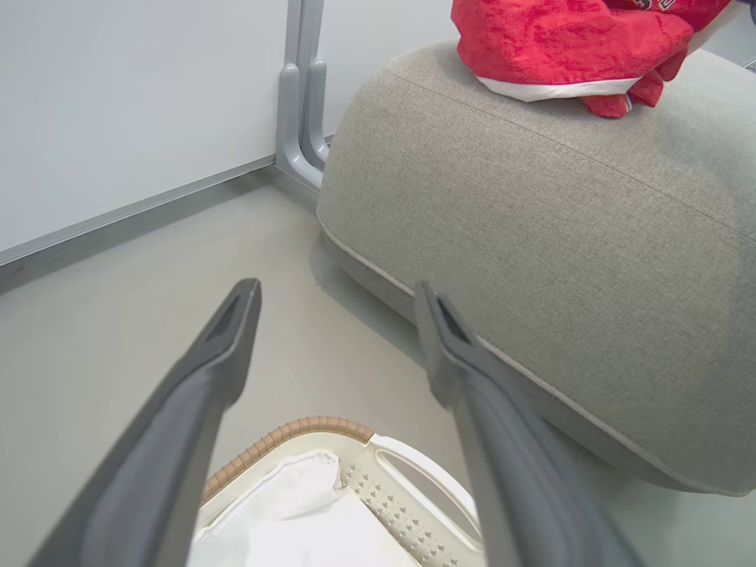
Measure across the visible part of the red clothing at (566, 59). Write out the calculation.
Real size ≈ 18.2 cm
Edge pixels: (461, 59), (684, 59)
Size in pixels = 684 - 461 = 223 px
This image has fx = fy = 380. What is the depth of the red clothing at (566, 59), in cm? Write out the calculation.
Depth = focal length × real size / size in pixels = 380 × 18.2 / 223 = 31.0 cm
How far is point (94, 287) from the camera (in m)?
0.53
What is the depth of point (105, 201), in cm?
51.9
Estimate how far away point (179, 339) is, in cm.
49.2
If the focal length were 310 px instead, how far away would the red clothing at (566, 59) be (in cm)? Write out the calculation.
Depth = focal length × real size / size in pixels = 310 × 18.2 / 223 = 25.3 cm
